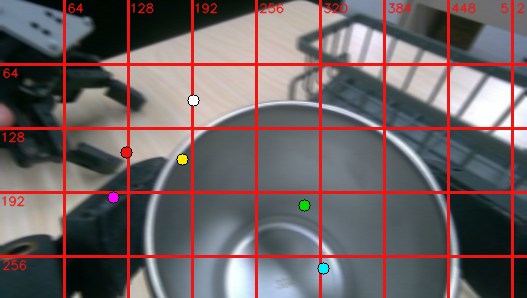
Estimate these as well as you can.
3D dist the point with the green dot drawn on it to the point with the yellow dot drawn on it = 5.2 centimetres
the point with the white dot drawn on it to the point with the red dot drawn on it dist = 10.3 centimetres
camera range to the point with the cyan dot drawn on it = 9.9 centimetres
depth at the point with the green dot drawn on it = 10.6 centimetres
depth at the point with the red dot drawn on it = 28.4 centimetres
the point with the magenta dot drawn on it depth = 6.3 centimetres
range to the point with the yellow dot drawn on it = 7.7 centimetres
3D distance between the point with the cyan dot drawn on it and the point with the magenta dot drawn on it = 7.5 centimetres
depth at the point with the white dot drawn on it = 34.2 centimetres
